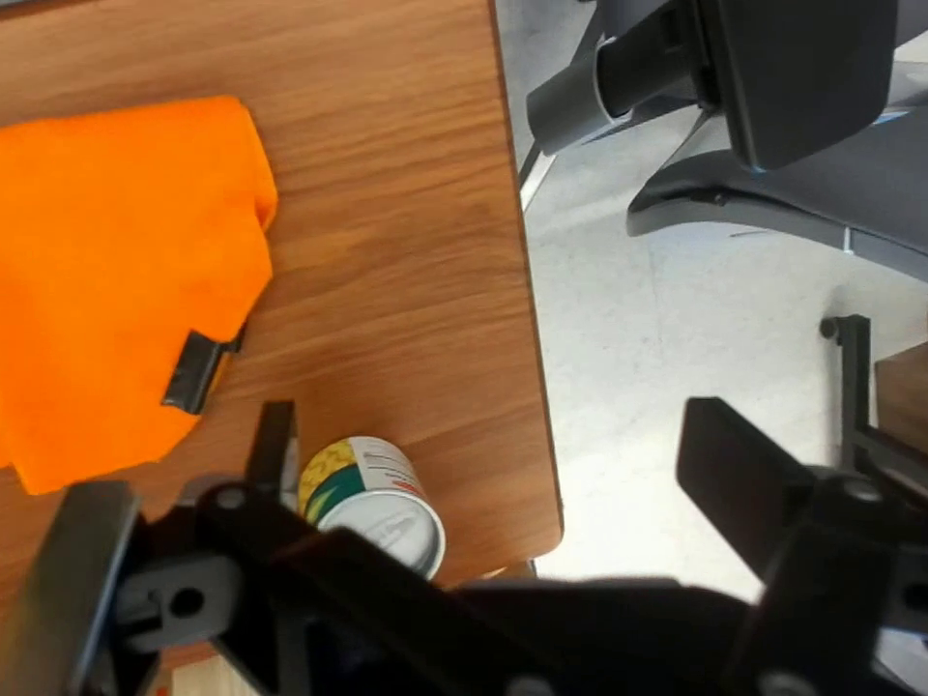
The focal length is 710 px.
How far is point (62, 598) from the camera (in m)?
0.09
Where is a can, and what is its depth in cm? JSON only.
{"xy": [358, 491], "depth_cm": 33.0}
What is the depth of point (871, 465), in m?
1.37
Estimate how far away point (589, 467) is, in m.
1.35
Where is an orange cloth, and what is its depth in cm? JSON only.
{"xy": [78, 223], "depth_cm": 30.8}
